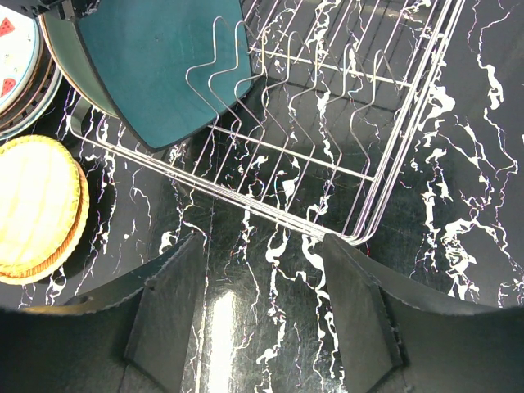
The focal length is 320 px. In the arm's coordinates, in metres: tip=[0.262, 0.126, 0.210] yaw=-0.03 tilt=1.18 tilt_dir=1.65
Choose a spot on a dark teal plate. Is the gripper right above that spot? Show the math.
Dark teal plate: at (141, 44)
Going straight down, the gripper lands at: (314, 272)
Error right in the image ≈ -0.132 m
Error up in the image ≈ 0.197 m
Image right, in the arm's axes = (cos(yaw), sin(yaw)) = (cos(-0.03), sin(-0.03)) = (1.000, -0.030)
Image up, in the arm's axes = (-sin(yaw), cos(yaw)) = (0.030, 1.000)
Move = error right × image right + error up × image up = -0.132 × (1.000, -0.030) + 0.197 × (0.030, 1.000) = (-0.126, 0.201) m
Target = tip + move = (0.262, 0.126) + (-0.126, 0.201) = (0.136, 0.327) m
Distance to move = √((-0.126)² + 0.201²) = 0.237 m
Lined up (within 0.02 m)? 0.237 ≥ 0.02, so no
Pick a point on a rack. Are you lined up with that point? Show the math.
Rack: at (317, 172)
Going straight down, the gripper lands at: (314, 272)
Error right in the image ≈ 0.009 m
Error up in the image ≈ 0.108 m
Image right, in the arm's axes = (cos(yaw), sin(yaw)) = (cos(-0.03), sin(-0.03)) = (1.000, -0.030)
Image up, in the arm's axes = (-sin(yaw), cos(yaw)) = (0.030, 1.000)
Move = error right × image right + error up × image up = 0.009 × (1.000, -0.030) + 0.108 × (0.030, 1.000) = (0.012, 0.108) m
Target = tip + move = (0.262, 0.126) + (0.012, 0.108) = (0.274, 0.234) m
Distance to move = √(0.012² + 0.108²) = 0.109 m
Lined up (within 0.02 m)? 0.109 ≥ 0.02, so no
